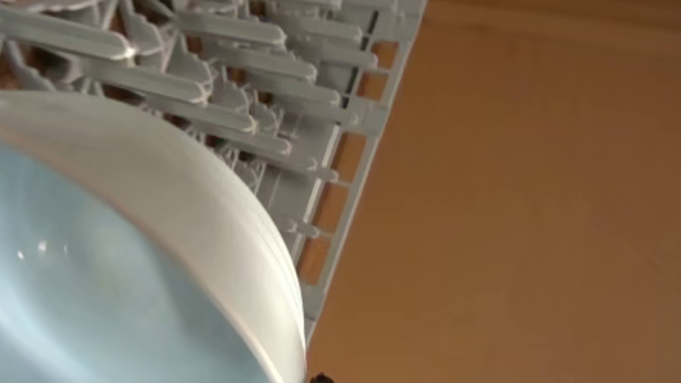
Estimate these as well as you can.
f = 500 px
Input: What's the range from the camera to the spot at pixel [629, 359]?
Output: 21 inches
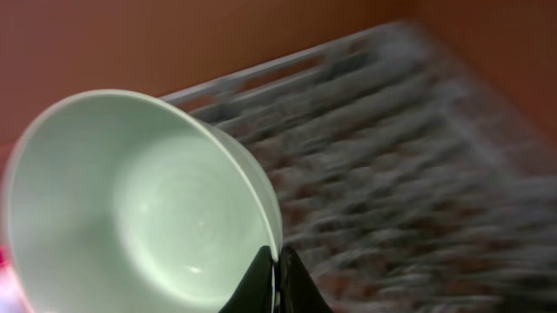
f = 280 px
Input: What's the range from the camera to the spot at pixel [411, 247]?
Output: 15 inches
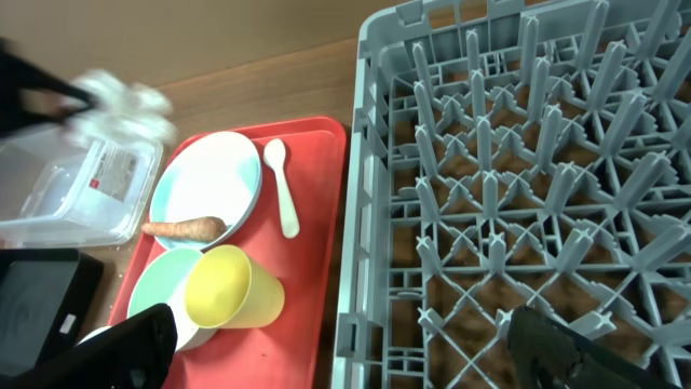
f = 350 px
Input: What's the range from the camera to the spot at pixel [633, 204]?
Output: 11 inches
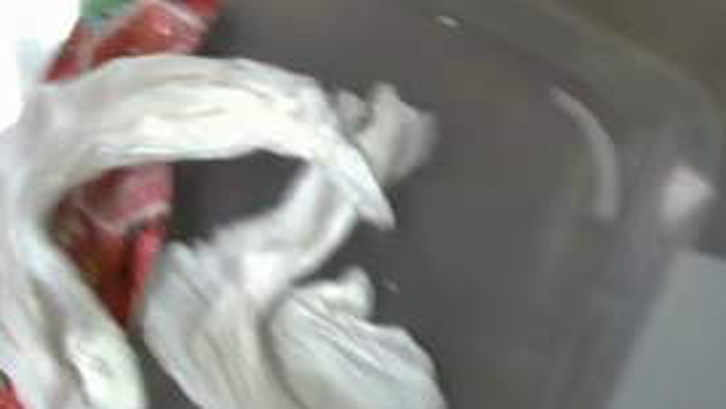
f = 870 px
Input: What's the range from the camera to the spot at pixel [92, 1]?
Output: 9 inches
